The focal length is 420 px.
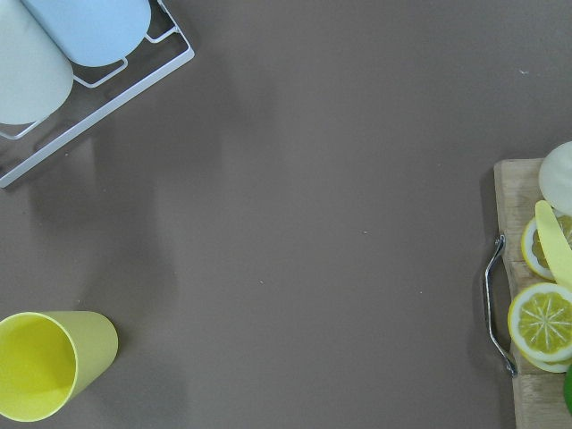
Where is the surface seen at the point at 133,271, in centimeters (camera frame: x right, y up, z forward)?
(-13.6, -4.8, 37.0)

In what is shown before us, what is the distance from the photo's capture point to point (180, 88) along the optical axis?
15.21 inches

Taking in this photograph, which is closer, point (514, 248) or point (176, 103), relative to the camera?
point (514, 248)

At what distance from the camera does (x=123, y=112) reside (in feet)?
1.272

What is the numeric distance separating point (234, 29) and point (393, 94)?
0.160 meters

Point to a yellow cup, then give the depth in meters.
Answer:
(45, 374), 0.335 meters

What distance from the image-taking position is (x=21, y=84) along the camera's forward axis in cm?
27.5

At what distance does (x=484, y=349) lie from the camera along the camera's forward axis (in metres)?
0.342

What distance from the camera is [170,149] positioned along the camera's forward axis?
38.0 centimetres

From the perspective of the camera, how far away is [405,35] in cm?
37.7

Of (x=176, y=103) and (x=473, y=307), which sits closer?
(x=473, y=307)

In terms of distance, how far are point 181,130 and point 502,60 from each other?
29.4cm

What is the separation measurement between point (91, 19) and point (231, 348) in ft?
0.883

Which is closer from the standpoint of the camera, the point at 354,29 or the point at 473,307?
the point at 473,307

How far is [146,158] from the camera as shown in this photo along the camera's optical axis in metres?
0.381

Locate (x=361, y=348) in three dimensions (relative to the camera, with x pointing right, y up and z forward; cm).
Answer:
(6.3, -11.0, 34.9)

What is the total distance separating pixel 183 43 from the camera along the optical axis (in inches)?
15.30

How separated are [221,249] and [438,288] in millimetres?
189
